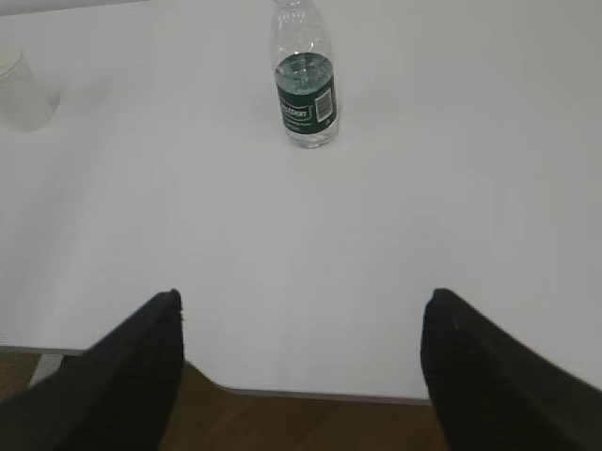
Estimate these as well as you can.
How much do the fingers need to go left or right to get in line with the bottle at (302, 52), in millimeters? 10 millimeters to the right or so.
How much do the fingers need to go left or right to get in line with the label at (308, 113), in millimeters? 16 millimeters to the right or so.
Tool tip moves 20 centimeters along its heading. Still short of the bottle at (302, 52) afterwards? Yep
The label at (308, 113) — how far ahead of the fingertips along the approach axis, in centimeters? Close to 36.2 centimeters.
